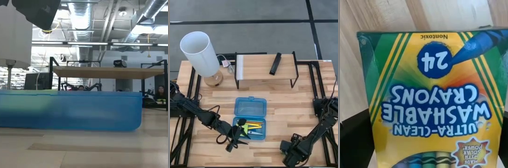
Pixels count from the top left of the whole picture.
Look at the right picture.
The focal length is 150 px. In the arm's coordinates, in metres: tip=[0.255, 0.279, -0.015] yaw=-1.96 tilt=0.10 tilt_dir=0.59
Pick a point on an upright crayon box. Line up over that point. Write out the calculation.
Upright crayon box: pixel (435, 97)
Where the gripper would land: (435, 110)
Gap right in the image ≈ -0.001 m
Gap up in the image ≈ 0.026 m
Image right, in the arm's axes = (cos(yaw), sin(yaw)) = (cos(-1.96), sin(-1.96)) = (-0.379, -0.925)
Image up, in the arm's axes = (-sin(yaw), cos(yaw)) = (0.925, -0.379)
Move = gap right × image right + gap up × image up = -0.001 × (-0.379, -0.925) + 0.026 × (0.925, -0.379) = (0.024, -0.009) m
Target = tip + move = (0.255, 0.279) + (0.024, -0.009) = (0.279, 0.270) m
Length of the move = √(0.024² + (-0.009)²) = 0.026 m
Already lined up (within 0.02 m)? 0.026 ≥ 0.02, so no
